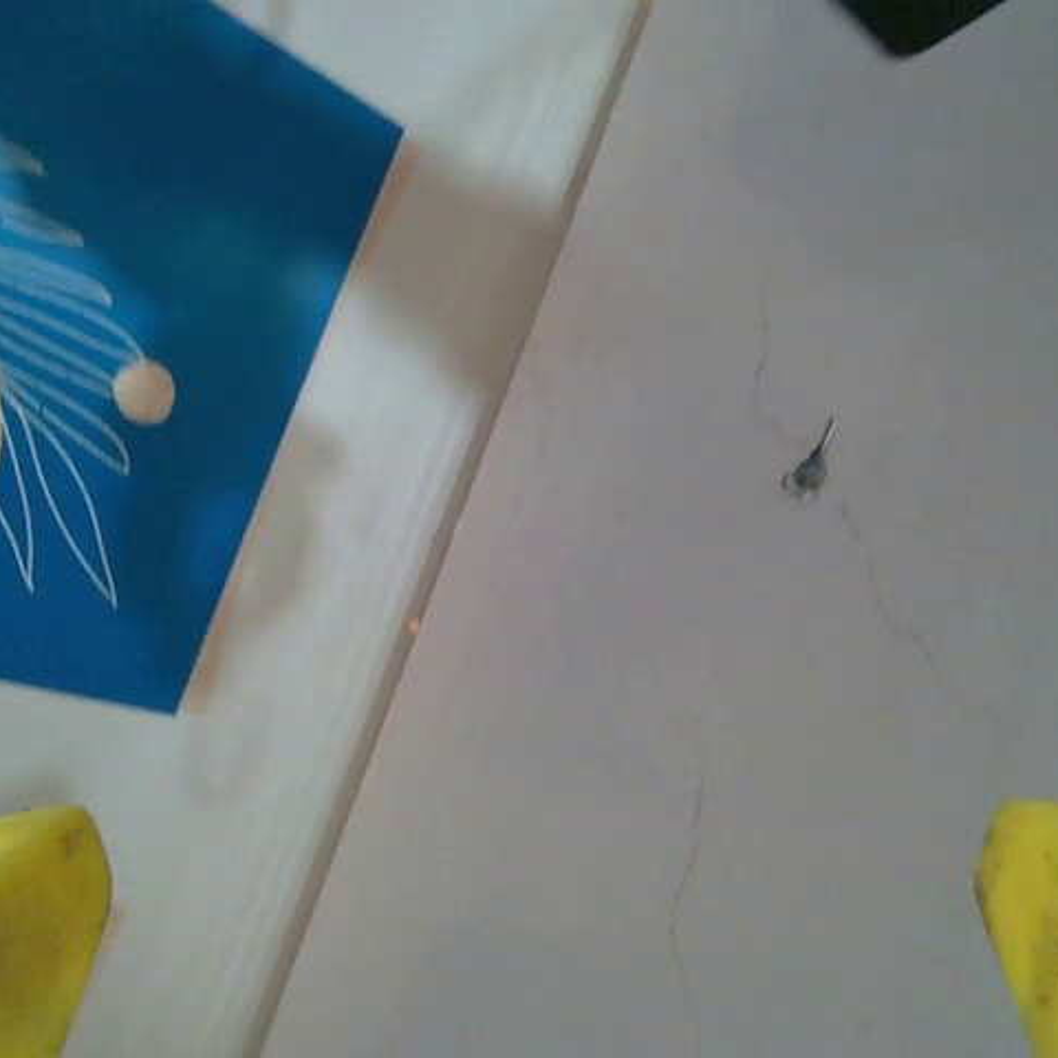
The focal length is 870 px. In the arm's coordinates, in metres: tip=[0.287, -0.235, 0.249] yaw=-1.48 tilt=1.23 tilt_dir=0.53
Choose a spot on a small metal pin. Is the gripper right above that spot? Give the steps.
Small metal pin: at (801, 483)
Where the gripper would land: right of the image
Offset right in the image ~ -0.090 m
Offset up in the image ~ 0.203 m
Image right, in the arm's axes = (cos(yaw), sin(yaw)) = (cos(-1.48), sin(-1.48)) = (0.091, -0.996)
Image up, in the arm's axes = (-sin(yaw), cos(yaw)) = (0.996, 0.091)
Move = offset right * image right + offset up * image up = -0.090 * (0.091, -0.996) + 0.203 * (0.996, 0.091) = (0.194, 0.108) m
New position = tip + move = (0.287, -0.235) + (0.194, 0.108) = (0.481, -0.127) m
Distance to move = sqrt(0.194**2 + 0.108**2) = 0.222 m
Lined up (within 0.02 m)? 0.222 >= 0.02, so no
